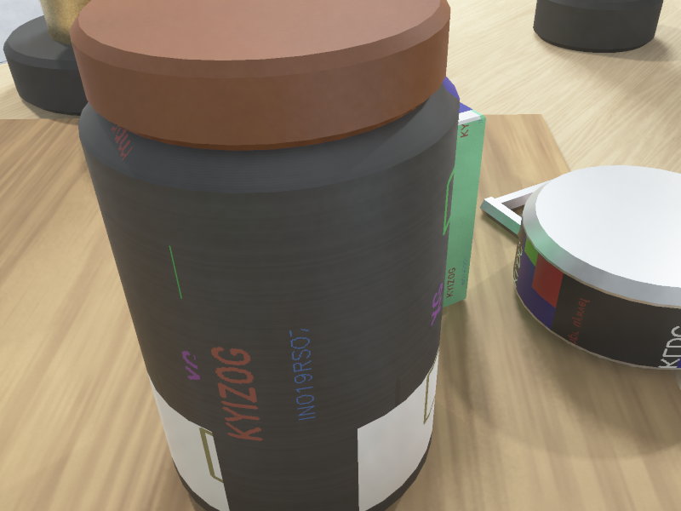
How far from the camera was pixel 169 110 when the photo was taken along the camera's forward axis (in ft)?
0.336

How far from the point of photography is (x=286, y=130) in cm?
10.3

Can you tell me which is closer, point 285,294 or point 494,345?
point 285,294

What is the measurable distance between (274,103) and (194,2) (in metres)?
0.039

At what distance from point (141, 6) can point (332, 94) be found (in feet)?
0.156

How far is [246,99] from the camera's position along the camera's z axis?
0.099 m

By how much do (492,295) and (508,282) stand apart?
0.036 feet

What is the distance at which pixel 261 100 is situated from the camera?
0.326 feet

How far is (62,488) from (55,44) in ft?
1.026

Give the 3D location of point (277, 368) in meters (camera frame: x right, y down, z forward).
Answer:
(-0.013, 0.022, 0.129)

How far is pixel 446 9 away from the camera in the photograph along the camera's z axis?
120 millimetres

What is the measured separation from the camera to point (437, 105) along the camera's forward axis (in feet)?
0.404

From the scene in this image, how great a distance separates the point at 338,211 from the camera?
110 mm

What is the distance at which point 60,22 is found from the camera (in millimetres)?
399

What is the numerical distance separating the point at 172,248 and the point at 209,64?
0.113 ft

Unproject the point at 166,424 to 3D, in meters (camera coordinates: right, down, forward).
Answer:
(-0.044, 0.042, 0.163)

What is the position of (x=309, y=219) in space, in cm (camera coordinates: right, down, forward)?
(-0.5, -0.6, 10.9)

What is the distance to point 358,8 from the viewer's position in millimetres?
117

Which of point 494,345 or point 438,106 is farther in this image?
point 494,345

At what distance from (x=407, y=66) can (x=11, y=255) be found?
0.765 ft
